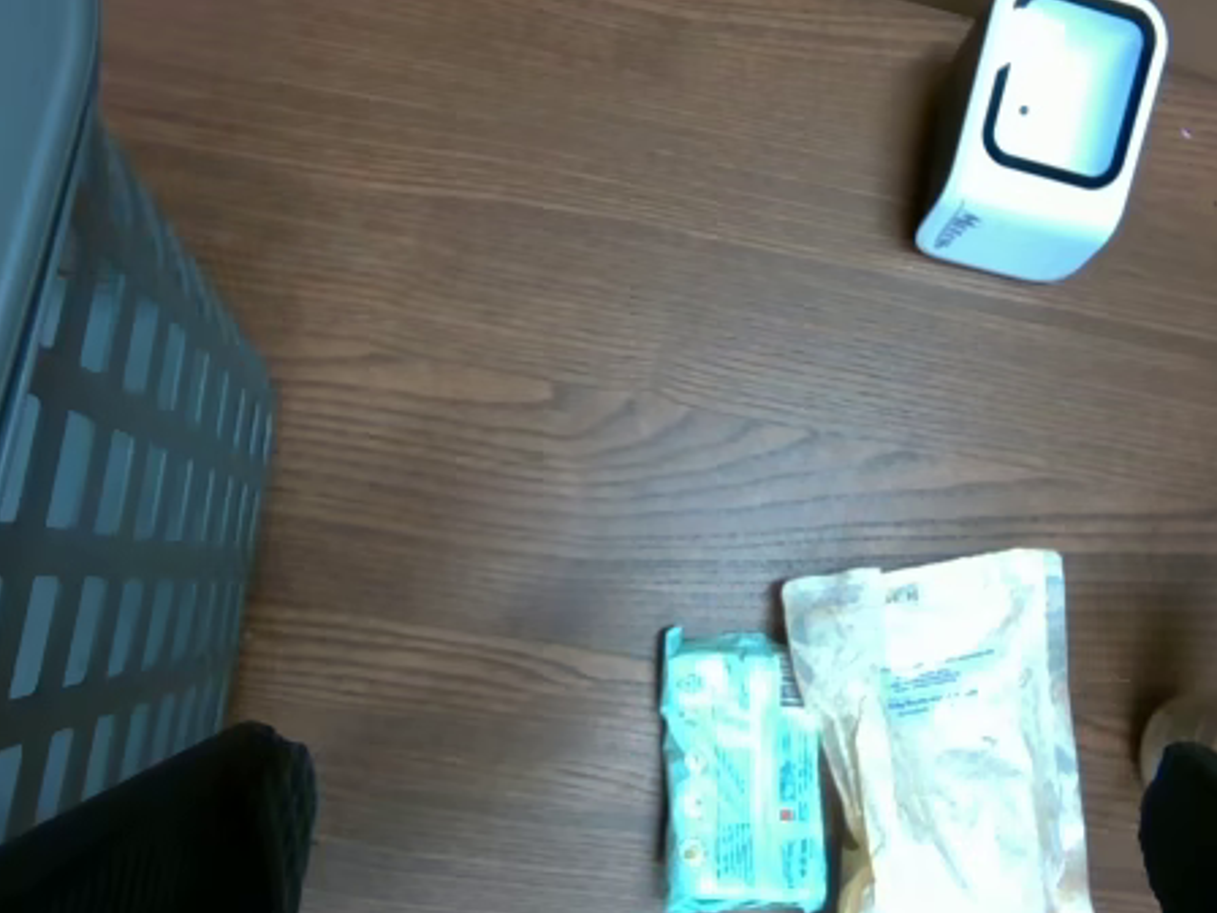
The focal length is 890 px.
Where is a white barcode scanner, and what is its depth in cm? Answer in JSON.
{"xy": [1058, 66], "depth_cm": 41.4}
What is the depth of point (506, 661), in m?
0.41
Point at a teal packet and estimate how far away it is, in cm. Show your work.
Location: (745, 840)
Opposite edges: (665, 773), (815, 769)
Apparent span = √((815 - 665)² + (773 - 769)²) = 150 px
Real span ≈ 6.7 cm
Distance from the camera = focal length · real span / apparent span = 890 · 6.7 / 150 = 39.8 cm
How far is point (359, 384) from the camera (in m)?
0.41
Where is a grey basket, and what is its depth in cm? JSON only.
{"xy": [61, 400], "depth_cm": 18.4}
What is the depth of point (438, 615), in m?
0.41
